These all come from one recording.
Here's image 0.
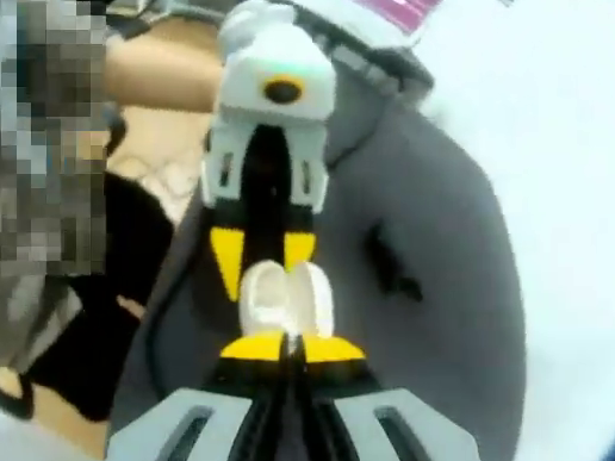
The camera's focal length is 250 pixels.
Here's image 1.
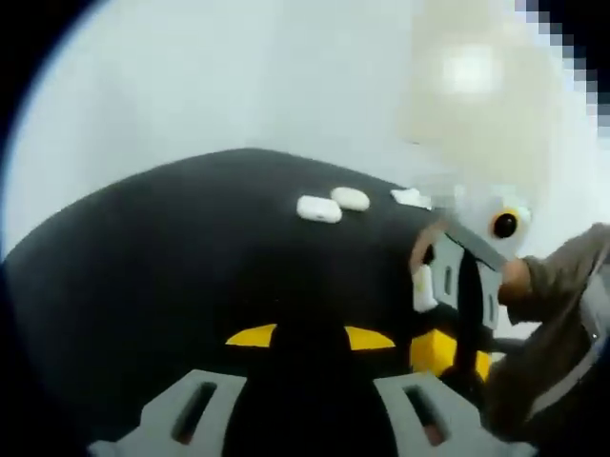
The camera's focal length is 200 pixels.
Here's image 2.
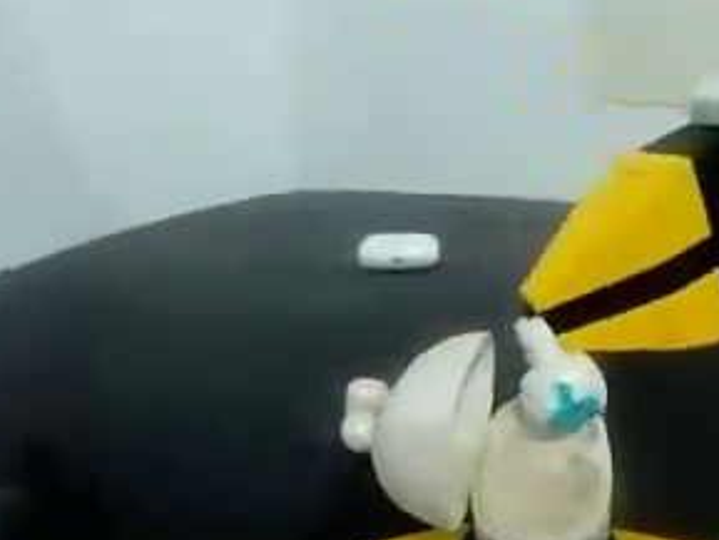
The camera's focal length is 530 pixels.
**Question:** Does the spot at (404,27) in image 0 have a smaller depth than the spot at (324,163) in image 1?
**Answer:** yes

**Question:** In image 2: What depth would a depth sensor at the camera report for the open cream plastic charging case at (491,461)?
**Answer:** about 9.6 centimetres

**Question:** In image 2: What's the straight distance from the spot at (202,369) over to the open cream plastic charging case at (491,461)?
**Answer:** about 17.9 centimetres

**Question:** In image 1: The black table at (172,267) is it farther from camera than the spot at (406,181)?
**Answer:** no

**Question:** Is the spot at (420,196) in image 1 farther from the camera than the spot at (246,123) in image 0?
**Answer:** yes

